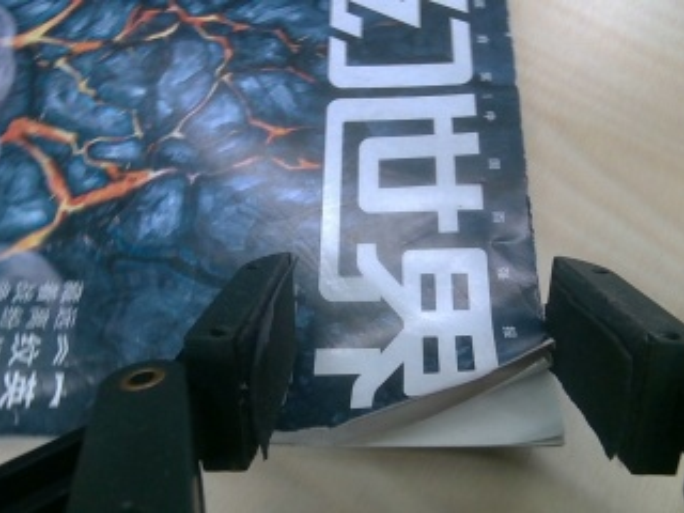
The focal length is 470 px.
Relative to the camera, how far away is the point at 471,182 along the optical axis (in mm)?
100

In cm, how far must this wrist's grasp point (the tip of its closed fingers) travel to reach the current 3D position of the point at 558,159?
5.9

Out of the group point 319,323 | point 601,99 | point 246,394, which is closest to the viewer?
point 246,394

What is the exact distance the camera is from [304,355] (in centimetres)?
9.4

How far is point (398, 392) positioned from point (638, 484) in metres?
0.066

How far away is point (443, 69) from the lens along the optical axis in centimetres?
11.7

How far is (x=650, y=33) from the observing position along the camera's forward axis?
0.456 ft

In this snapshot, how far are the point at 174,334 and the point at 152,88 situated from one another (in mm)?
72

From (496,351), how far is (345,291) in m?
0.032

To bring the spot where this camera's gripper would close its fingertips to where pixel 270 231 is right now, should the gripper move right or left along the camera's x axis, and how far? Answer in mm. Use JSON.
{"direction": "left", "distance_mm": 33}

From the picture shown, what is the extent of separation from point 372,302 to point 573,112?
0.294 feet

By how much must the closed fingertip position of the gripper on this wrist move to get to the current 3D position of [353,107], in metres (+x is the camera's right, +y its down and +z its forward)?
(-0.014, -0.043, 0.004)

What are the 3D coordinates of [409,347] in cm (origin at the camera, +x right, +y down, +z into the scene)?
(1.3, 1.8, 9.1)

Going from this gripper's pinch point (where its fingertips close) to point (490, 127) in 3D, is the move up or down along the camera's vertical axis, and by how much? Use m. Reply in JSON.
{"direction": "up", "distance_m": 0.037}

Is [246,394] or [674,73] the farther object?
[674,73]

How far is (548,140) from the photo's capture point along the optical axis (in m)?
0.130

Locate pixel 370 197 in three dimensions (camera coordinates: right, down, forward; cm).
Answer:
(0.7, -1.3, 10.2)

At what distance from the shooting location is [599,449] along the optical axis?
106mm

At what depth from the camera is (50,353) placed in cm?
10.3

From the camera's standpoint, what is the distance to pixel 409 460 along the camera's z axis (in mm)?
108

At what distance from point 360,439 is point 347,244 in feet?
0.128

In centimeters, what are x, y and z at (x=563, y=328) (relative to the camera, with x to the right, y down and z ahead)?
(4.0, 1.3, 8.1)

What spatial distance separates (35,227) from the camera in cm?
11.5

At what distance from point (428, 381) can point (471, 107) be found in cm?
6.6

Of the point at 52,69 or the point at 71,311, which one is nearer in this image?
the point at 71,311

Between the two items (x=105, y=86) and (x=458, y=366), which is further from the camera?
(x=105, y=86)

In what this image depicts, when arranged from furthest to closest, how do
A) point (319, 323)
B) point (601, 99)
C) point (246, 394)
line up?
point (601, 99) → point (319, 323) → point (246, 394)
